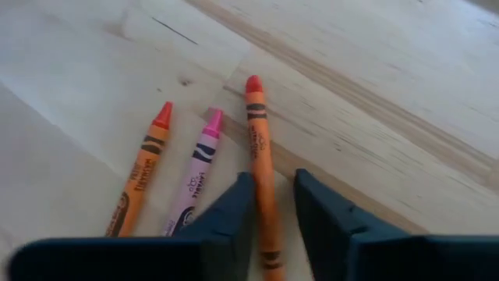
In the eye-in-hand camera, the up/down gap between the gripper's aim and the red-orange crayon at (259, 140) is 22 mm up.
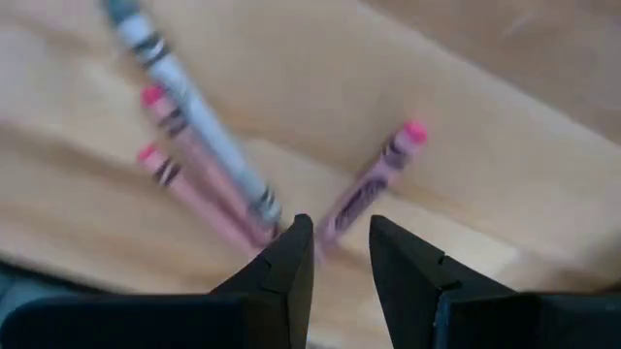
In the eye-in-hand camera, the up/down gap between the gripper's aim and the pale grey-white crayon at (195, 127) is 34 mm up.
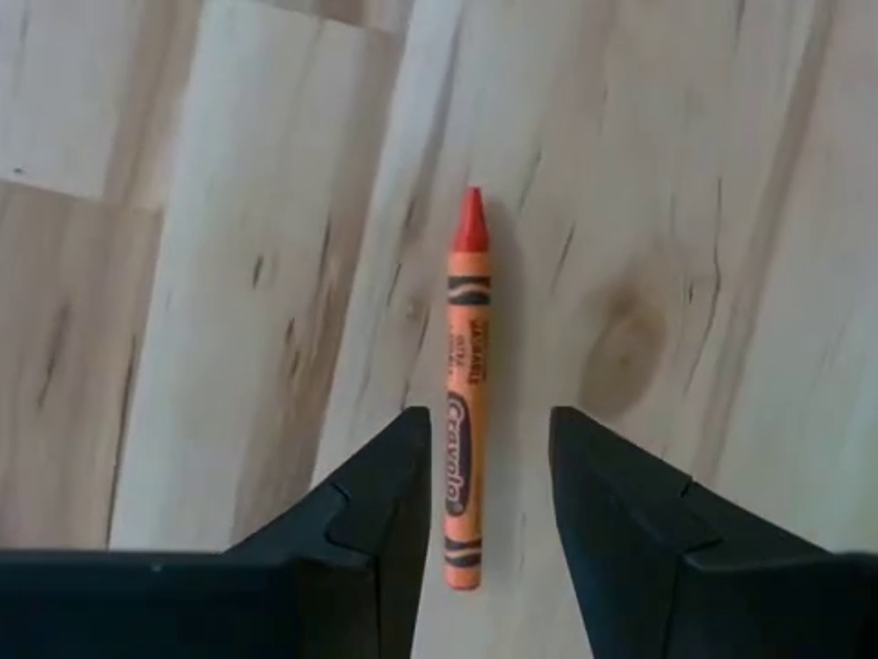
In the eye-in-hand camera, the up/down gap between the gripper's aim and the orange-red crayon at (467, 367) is 4 mm up.
